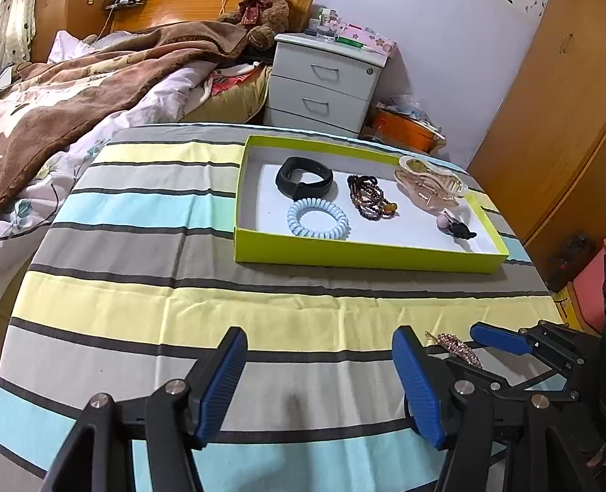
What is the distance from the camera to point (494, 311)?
0.742 ft

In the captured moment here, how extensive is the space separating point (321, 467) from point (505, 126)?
138.5cm

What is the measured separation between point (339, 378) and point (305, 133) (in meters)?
0.33

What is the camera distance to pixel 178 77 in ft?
1.95

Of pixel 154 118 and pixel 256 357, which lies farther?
pixel 154 118

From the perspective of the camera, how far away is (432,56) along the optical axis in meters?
1.02

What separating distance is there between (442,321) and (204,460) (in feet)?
0.67

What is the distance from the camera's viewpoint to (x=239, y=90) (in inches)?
33.06

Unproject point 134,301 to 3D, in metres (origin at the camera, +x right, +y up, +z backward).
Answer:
(-0.118, -0.037, -0.167)

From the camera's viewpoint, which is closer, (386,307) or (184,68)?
(386,307)

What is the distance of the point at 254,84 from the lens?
0.90 metres

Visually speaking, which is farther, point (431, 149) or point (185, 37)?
point (431, 149)

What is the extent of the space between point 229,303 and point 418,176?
0.797 ft

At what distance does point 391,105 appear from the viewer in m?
1.19

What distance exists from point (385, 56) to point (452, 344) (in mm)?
1180

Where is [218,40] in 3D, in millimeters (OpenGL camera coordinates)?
(-331, 785, -818)

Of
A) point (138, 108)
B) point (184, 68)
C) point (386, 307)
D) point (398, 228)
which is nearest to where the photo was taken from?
point (386, 307)

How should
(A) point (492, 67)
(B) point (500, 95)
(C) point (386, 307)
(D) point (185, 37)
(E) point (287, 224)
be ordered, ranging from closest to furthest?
(C) point (386, 307), (E) point (287, 224), (D) point (185, 37), (A) point (492, 67), (B) point (500, 95)

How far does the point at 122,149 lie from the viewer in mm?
285

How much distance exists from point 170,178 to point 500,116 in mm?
1432

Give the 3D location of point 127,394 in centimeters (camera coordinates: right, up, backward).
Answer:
(-10.7, -8.7, -12.6)

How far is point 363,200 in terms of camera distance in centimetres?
28.9

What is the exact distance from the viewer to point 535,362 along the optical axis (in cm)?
19.1
